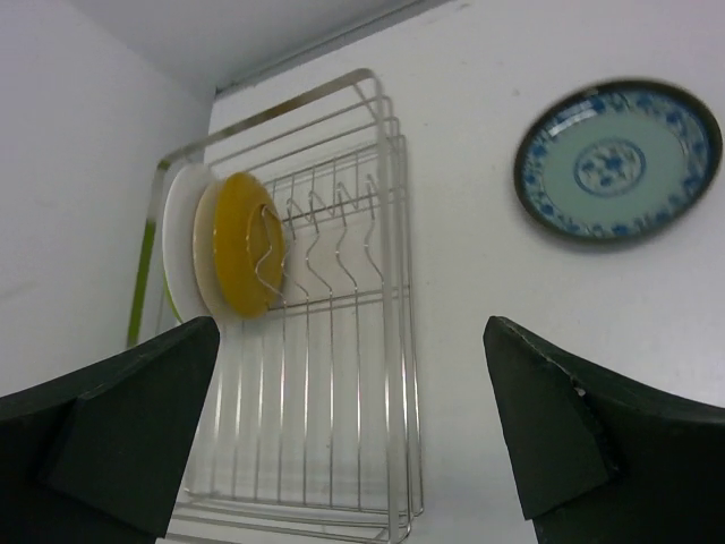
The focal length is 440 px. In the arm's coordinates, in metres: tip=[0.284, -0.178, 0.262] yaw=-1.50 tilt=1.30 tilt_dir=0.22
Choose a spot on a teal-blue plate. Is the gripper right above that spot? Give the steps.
Teal-blue plate: pixel (625, 153)
Where the gripper would land: (508, 390)
Offset right in the image ≈ 0.122 m
Offset up in the image ≈ 0.185 m
Image right, in the arm's axes = (cos(yaw), sin(yaw)) = (cos(-1.50), sin(-1.50)) = (0.071, -0.997)
Image up, in the arm's axes = (-sin(yaw), cos(yaw)) = (0.997, 0.071)
Move = offset right * image right + offset up * image up = 0.122 * (0.071, -0.997) + 0.185 * (0.997, 0.071) = (0.193, -0.108) m
New position = tip + move = (0.284, -0.178) + (0.193, -0.108) = (0.477, -0.286) m
Distance to move = sqrt(0.193^2 + (-0.108)^2) = 0.221 m
Lined up (within 0.02 m)? 0.221 >= 0.02, so no
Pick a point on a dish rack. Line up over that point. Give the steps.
Dish rack: pixel (306, 452)
Where the gripper would land: (508, 390)
Offset right in the image ≈ -0.197 m
Offset up in the image ≈ -0.047 m
Image right, in the arm's axes = (cos(yaw), sin(yaw)) = (cos(-1.50), sin(-1.50)) = (0.071, -0.997)
Image up, in the arm's axes = (-sin(yaw), cos(yaw)) = (0.997, 0.071)
Move = offset right * image right + offset up * image up = -0.197 * (0.071, -0.997) + (-0.047) * (0.997, 0.071) = (-0.061, 0.193) m
New position = tip + move = (0.284, -0.178) + (-0.061, 0.193) = (0.223, 0.015) m
Distance to move = sqrt((-0.061)^2 + 0.193^2) = 0.202 m
Lined up before the move (within 0.02 m)? 0.202 >= 0.02, so no
